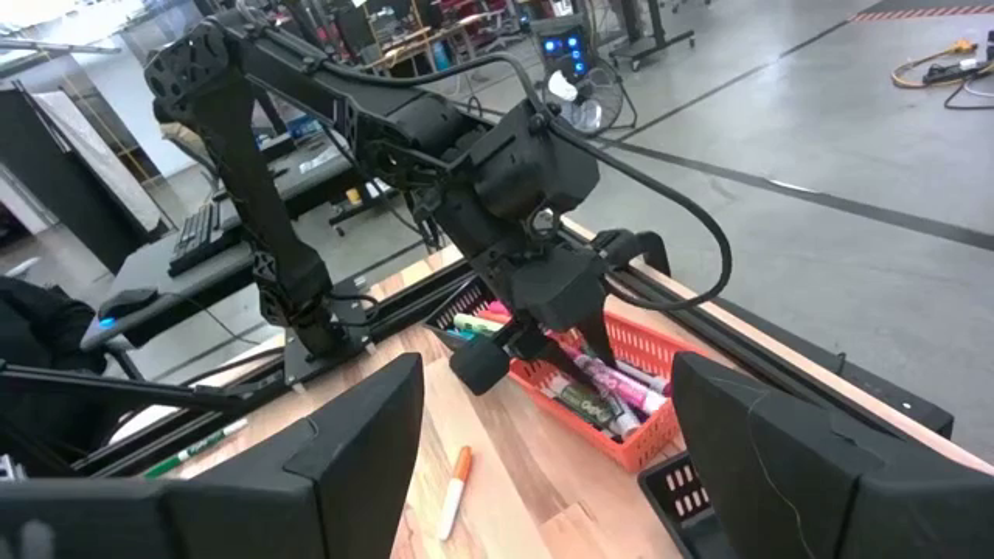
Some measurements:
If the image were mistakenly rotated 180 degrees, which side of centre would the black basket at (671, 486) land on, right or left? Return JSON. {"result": "left"}
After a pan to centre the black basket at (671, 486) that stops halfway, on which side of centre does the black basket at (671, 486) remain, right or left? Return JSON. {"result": "right"}
